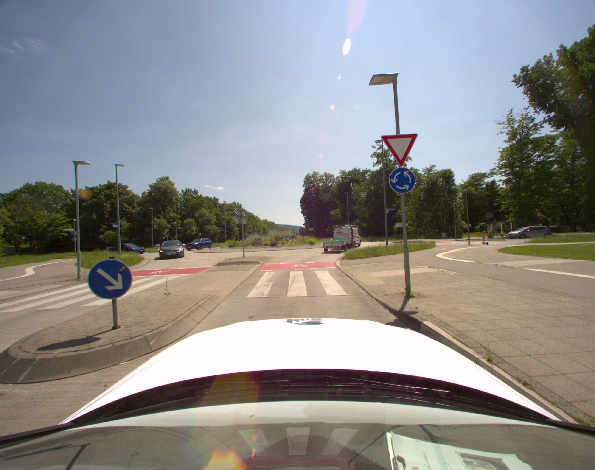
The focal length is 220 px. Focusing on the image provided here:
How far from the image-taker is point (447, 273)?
675 cm

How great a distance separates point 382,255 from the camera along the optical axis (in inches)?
528

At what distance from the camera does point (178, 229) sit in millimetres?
53756

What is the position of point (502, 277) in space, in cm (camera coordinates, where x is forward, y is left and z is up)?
(576, -519, -112)

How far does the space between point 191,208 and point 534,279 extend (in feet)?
223

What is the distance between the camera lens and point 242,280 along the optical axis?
7.43 metres

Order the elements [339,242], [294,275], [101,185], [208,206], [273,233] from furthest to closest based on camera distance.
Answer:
[208,206] → [101,185] → [273,233] → [339,242] → [294,275]

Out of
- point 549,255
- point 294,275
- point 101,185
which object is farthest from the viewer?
point 101,185

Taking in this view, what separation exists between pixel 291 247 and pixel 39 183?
72.5m

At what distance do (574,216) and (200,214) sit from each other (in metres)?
80.3

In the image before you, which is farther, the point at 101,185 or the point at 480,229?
the point at 101,185

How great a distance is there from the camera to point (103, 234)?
1950 inches

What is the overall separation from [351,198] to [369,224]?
890 inches

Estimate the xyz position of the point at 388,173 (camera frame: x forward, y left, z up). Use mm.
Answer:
(5462, -2120, 1467)

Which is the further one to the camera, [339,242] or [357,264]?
[339,242]

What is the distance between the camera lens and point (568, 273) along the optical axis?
5.66 m

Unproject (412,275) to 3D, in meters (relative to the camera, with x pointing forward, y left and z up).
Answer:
(7.01, -3.48, -1.30)

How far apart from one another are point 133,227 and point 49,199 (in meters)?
18.2

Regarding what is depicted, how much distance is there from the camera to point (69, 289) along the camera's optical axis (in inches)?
312

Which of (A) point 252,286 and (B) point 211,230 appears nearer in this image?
(A) point 252,286

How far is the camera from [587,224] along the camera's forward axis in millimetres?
36023

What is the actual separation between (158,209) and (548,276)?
217 ft

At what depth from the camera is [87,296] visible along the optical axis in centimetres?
642
